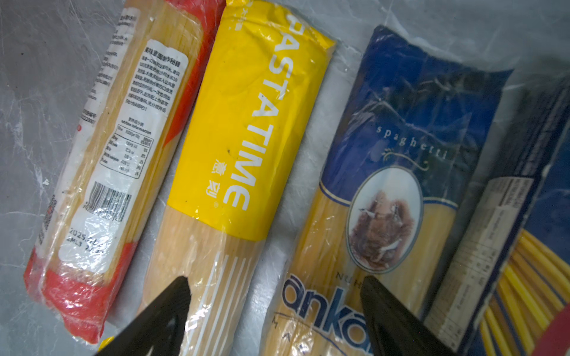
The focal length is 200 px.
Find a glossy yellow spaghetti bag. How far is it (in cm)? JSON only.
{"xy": [270, 57], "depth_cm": 13.2}
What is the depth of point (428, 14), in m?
0.142
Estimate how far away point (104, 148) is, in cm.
14.6
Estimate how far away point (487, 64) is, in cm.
13.2
